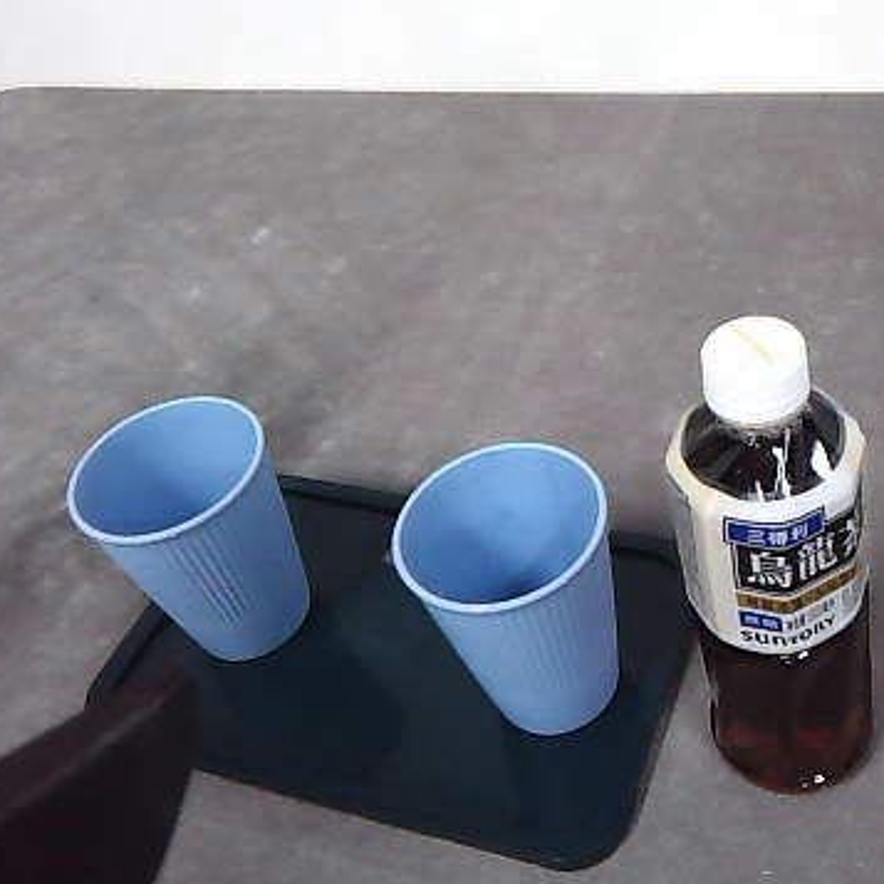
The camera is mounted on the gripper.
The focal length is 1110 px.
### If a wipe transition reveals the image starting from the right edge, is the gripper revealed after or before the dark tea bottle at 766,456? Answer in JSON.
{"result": "after"}

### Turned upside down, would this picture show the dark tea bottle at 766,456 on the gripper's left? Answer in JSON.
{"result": "yes"}

